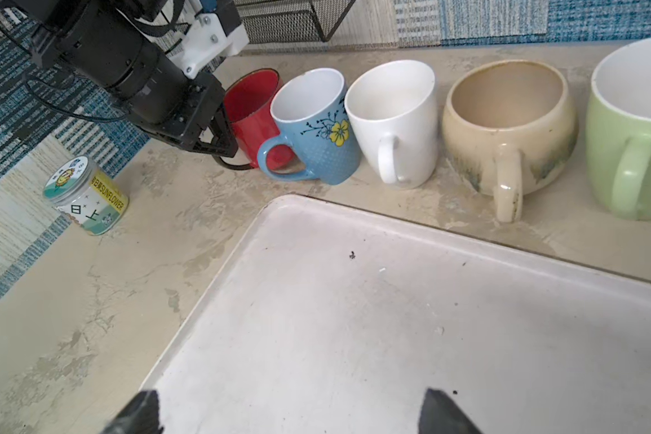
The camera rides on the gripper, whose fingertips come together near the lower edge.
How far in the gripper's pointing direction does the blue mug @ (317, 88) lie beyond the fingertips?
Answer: ~36.7 cm
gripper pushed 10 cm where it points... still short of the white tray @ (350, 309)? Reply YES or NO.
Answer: YES
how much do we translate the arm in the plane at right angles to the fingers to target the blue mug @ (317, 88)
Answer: 2.6 cm right; 0.4 cm up
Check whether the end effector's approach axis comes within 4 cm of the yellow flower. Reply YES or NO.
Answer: NO
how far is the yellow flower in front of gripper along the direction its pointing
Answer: ~31.8 cm
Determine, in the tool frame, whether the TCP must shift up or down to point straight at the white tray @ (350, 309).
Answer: down
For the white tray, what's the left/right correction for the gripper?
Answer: 5.2 cm right
